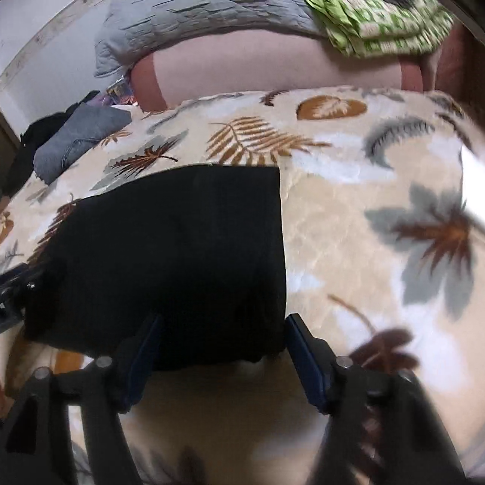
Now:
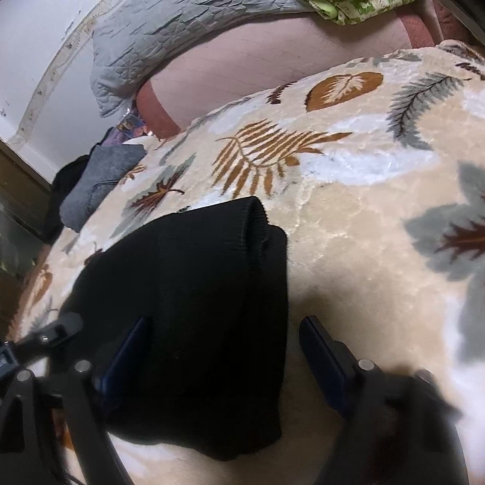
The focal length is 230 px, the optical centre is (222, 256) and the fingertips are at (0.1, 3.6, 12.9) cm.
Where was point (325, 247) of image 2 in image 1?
[307, 215]
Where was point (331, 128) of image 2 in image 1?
[316, 137]
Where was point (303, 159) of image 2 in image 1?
[294, 154]
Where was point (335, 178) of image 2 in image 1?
[318, 172]
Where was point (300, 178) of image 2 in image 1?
[291, 166]
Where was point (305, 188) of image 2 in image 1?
[295, 173]
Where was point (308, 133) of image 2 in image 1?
[298, 136]
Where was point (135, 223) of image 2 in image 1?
[121, 180]
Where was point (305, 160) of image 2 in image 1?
[296, 154]
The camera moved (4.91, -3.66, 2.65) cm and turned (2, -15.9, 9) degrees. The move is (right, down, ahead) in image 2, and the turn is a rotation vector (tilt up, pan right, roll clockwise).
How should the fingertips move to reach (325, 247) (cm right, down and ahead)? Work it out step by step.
Match in image 1: (307, 215)
Lens distortion: small
Without the rotation = (307, 215) rotated by (-2, 15.9, -9) degrees = (380, 197)
Disparity in x = 380 - 325 = 55 px
Pixels from centre = 380 - 222 = 158 px
Depth = (focal length * move right - pixels from centre * move ahead) / disparity = (230 * 4.91 - 158 * 2.65) / 55 = (1129.3 - 418.7) / 55 = 710.6 / 55 = 12.9 cm
Right of the camera ≈ 6.3 cm
Down from the camera ≈ -0.6 cm
Offset = (right, down, depth) - fingertips = (6.3, -0.6, 12.9) - (0.1, 3.6, 12.9) = (6.2, -4.2, 0.0) cm
Between the fingers? no
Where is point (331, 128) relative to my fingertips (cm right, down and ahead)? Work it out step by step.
Match in image 1: (316, 137)
Lens distortion: too large to triangulate
Estimated depth ≈ 18.4 cm
Right of the camera ≈ 10.8 cm
Down from the camera ≈ -12.7 cm
Offset = (right, down, depth) - fingertips = (10.8, -12.7, 18.4) - (0.1, 3.6, 12.9) = (10.7, -16.3, 5.5) cm
Between the fingers? no
